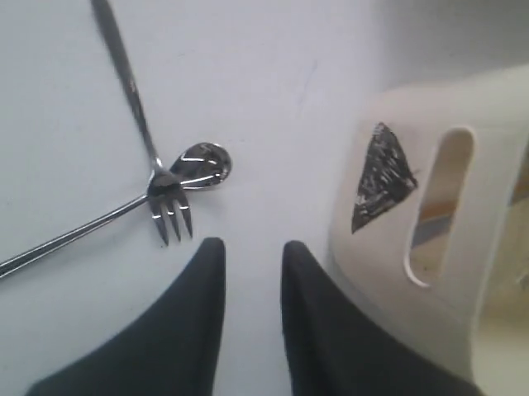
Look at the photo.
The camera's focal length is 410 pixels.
Euclidean distance, fingertips → the triangle bin @ (388, 176) (cm)? Return JSON. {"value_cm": 15.4}
